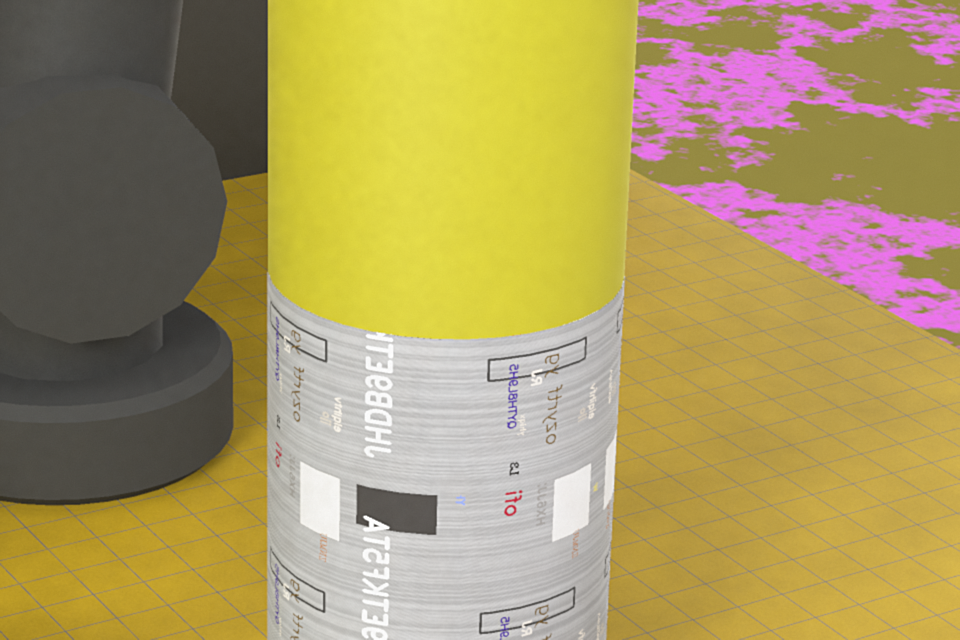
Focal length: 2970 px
For this image, determine the depth of pixel 263,523.
37.1 inches.
camera distance: pixel 614,385 less than pixel 737,518? Return a boolean.
True
What depth does the camera see pixel 28,151 at?
35.6 inches.
Depth estimate for pixel 208,355, please.
38.4 inches.
How far is pixel 193,355 from me, looking through this camera?
38.4 inches.
I'd like the distance from the camera to pixel 675,340.
42.8 inches.
